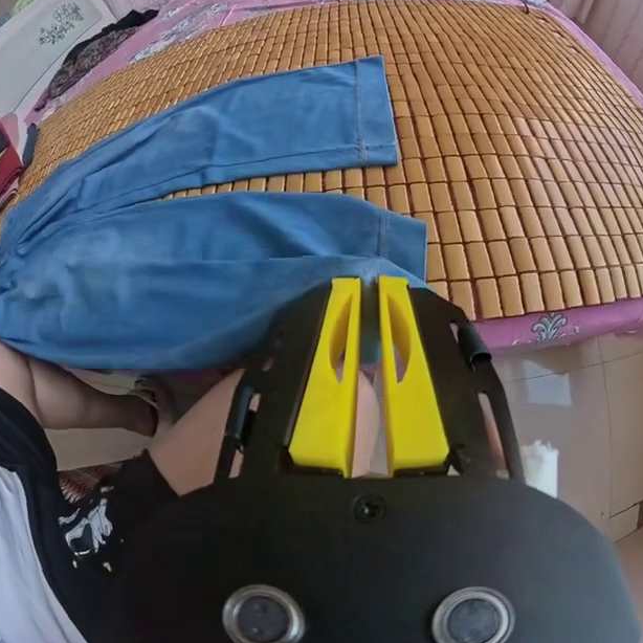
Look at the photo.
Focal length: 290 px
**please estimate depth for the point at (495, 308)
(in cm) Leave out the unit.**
24.0

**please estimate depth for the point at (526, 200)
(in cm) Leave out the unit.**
25.2

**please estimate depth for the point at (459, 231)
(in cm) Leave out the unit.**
26.5

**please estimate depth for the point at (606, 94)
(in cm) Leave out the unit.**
25.4

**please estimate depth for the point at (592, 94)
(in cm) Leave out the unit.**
26.2

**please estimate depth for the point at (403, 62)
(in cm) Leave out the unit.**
35.0

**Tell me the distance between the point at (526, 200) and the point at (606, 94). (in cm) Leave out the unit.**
40.1

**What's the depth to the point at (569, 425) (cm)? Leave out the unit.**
59.0

